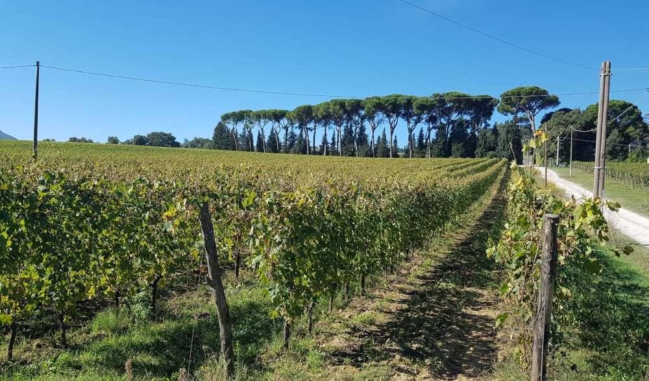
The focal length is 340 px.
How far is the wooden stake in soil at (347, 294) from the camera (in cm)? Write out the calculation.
Edges: (347, 283), (346, 306)
Physical size ≈ 35.4 cm
Apparent size = √((347 − 346)² + (306 − 283)²) = 23 px
Depth = focal length × physical size ÷ apparent size = 340 × 35.4 ÷ 23 = 523.3 cm
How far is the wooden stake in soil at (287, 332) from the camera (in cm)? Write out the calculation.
Edges: (287, 319), (286, 349)
Physical size ≈ 34.8 cm
Apparent size = √((287 − 286)² + (349 − 319)²) = 30 px
Depth = focal length × physical size ÷ apparent size = 340 × 34.8 ÷ 30 = 394.4 cm
